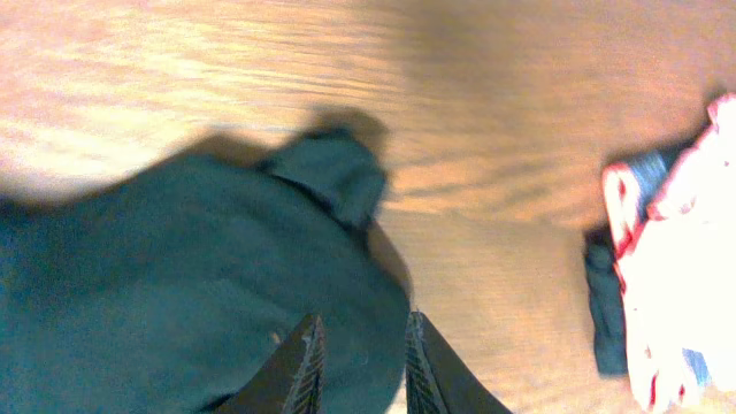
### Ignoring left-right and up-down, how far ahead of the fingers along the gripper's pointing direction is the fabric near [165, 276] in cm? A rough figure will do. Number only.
13

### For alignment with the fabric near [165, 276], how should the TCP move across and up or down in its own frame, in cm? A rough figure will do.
left 13, down 7

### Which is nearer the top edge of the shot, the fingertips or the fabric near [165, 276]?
the fabric near [165, 276]

